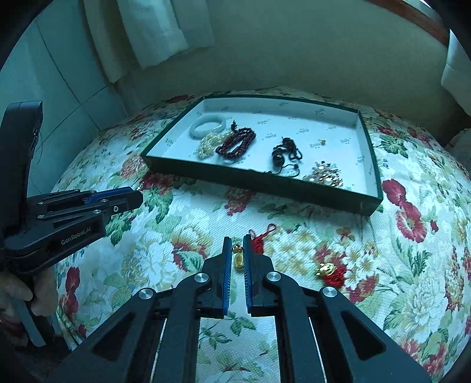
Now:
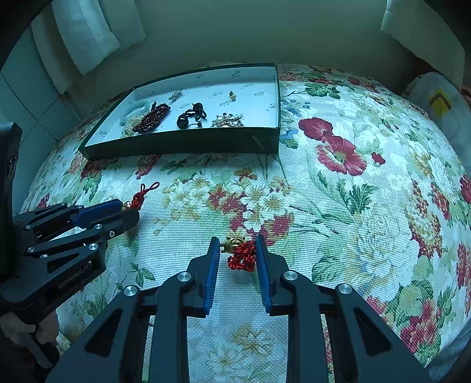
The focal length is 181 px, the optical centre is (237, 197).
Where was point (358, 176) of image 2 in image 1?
[421, 243]
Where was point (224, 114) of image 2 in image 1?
[322, 162]
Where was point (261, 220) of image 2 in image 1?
[357, 279]
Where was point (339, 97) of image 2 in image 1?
[407, 156]
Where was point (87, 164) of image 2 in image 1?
[148, 173]
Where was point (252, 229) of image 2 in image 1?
[350, 287]
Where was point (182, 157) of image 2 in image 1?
[282, 201]
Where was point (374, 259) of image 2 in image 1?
[420, 312]
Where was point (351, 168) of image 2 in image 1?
[417, 235]
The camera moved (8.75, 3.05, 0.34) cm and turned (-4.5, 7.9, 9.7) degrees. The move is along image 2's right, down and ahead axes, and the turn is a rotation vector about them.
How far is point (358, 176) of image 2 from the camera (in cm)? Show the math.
Match in image 1: (421, 243)
Lens distortion: too large to triangulate
Estimated depth ≈ 15.9 cm
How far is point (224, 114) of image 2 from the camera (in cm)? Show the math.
Match in image 1: (322, 162)
Lens distortion: too large to triangulate
Estimated depth ≈ 21.7 cm
